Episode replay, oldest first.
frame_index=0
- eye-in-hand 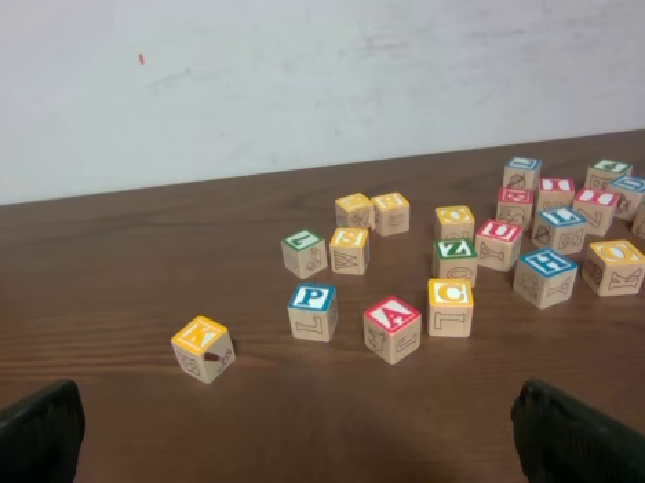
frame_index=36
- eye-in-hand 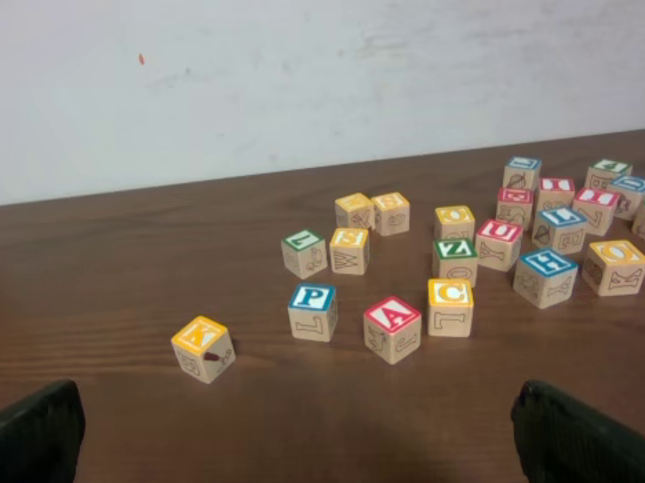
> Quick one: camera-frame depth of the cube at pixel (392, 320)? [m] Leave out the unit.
0.303
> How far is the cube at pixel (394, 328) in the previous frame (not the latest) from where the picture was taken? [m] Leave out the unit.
0.296
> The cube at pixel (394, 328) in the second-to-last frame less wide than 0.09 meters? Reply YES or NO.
YES.
